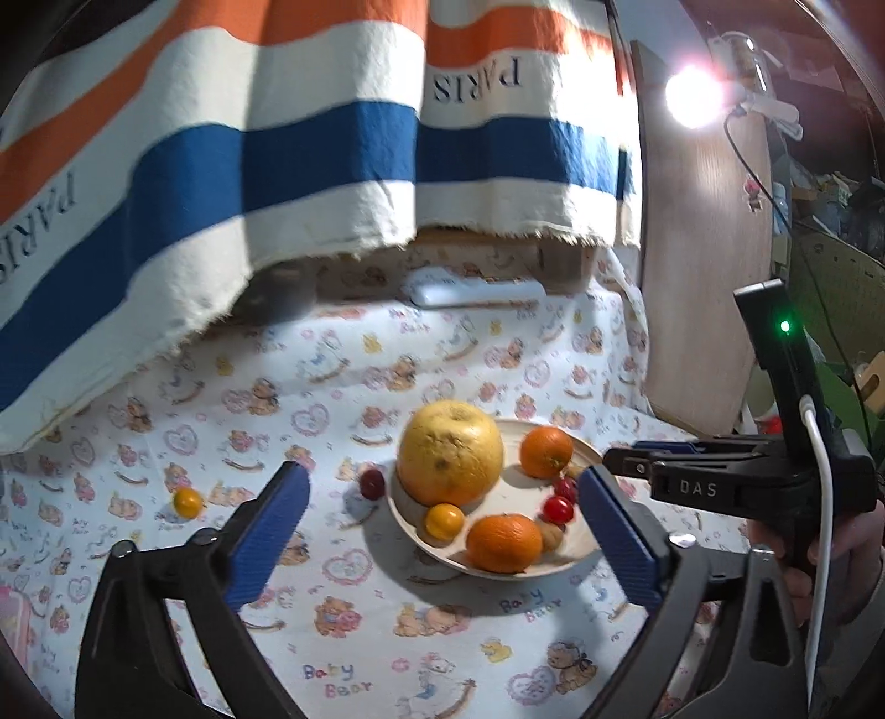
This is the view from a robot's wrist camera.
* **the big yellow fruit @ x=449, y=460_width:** 8.1 centimetres
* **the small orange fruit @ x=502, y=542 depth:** 18.2 centimetres
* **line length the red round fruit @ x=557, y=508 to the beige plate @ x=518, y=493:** 4.9 centimetres
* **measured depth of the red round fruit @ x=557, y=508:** 23.5 centimetres
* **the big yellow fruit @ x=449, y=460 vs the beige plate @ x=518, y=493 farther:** The beige plate
